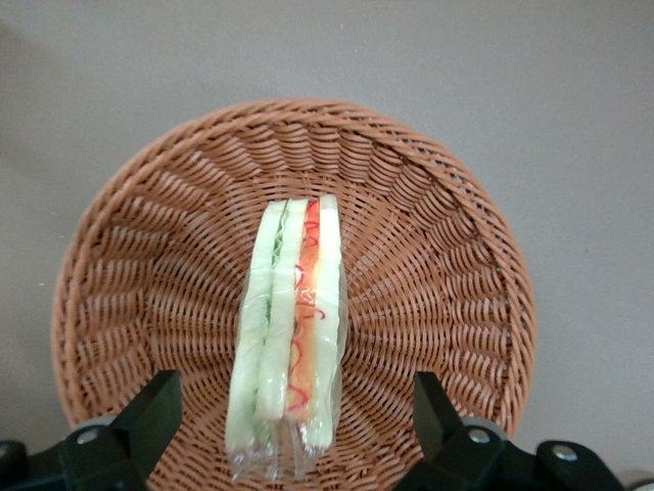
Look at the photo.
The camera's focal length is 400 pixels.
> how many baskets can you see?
just one
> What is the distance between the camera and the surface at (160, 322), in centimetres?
roughly 28.0 cm
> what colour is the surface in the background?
it's a plain grey.
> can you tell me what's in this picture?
a plastic-wrapped sandwich with white bread and green and orange-red fillings lies in a round brown wicker basket, with two black gripper fingers at the bottom of the view.
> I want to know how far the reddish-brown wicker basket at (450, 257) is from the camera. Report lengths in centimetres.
roughly 27.2 cm
